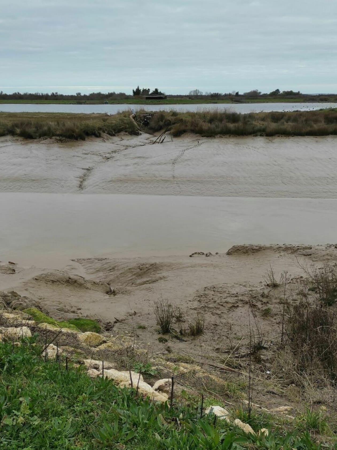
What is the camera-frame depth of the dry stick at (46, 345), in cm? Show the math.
Edges: (46, 327), (45, 360)
Physical size across the view ≈ 32.6 cm
Size in pixels = √((46 - 45)² + (360 - 327)²) = 33 px
Focal length ≈ 420 px
Depth = focal length × physical size / size in pixels = 420 × 32.6 / 33 = 414.9 cm
